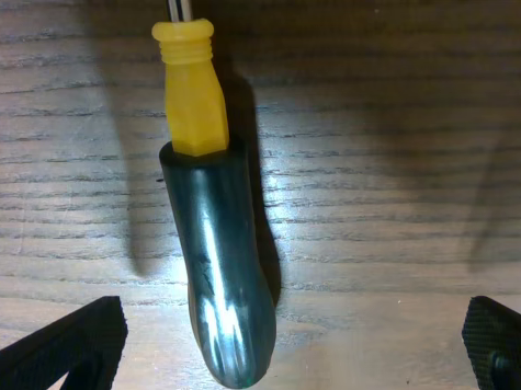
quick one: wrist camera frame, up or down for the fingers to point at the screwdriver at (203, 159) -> Up.
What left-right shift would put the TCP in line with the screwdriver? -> Left by 17 millimeters.
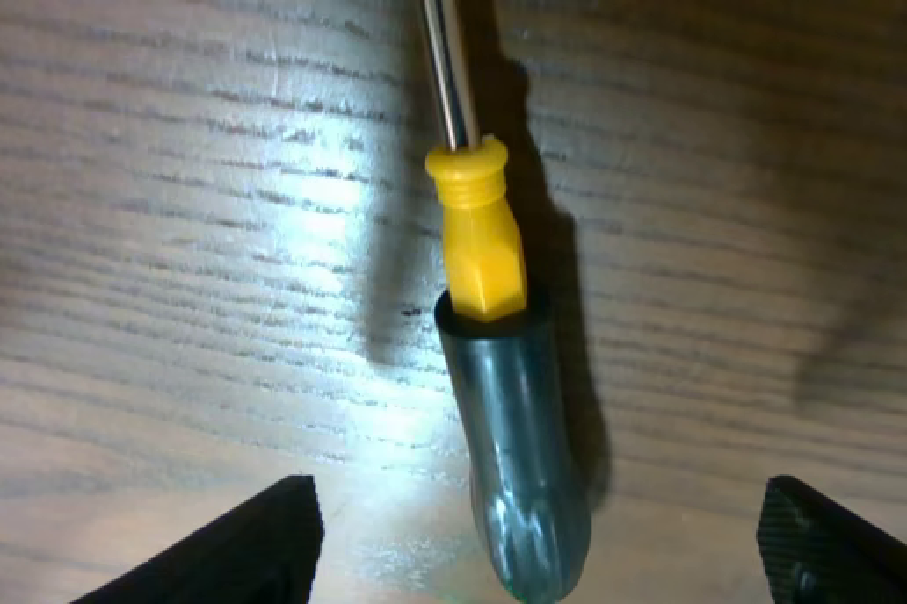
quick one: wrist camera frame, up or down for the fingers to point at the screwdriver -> Up.
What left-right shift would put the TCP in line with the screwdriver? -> Left by 6 millimeters.
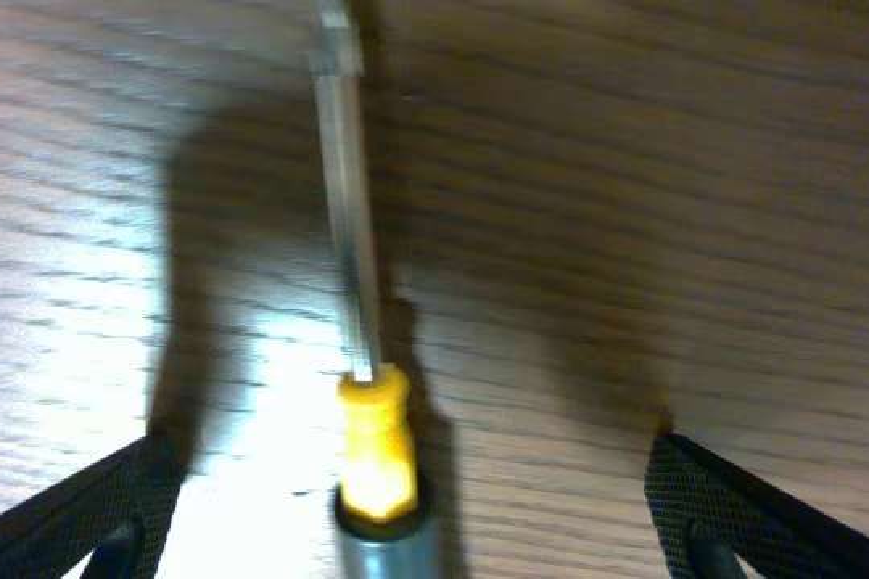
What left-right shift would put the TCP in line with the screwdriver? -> Left by 3 millimeters.
